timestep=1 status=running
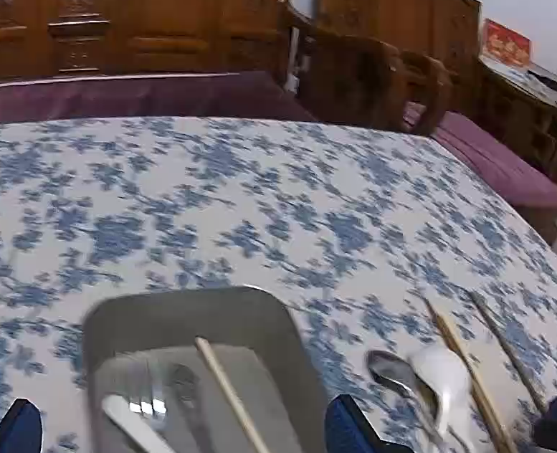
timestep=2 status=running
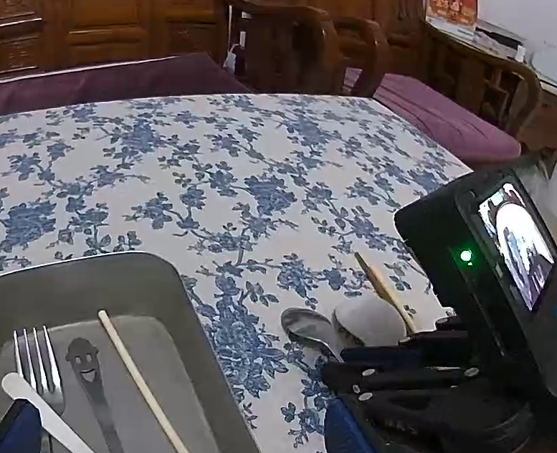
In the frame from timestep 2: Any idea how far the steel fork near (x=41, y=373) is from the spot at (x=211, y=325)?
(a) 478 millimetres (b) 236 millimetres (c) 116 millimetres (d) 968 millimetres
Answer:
c
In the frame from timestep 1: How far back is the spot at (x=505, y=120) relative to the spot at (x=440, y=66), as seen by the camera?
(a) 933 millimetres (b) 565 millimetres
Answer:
b
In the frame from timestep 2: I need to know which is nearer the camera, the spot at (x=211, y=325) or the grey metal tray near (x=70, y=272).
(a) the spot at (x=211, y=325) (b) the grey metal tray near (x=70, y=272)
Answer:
b
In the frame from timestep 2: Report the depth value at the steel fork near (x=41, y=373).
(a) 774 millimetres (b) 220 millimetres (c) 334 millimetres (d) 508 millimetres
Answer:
b
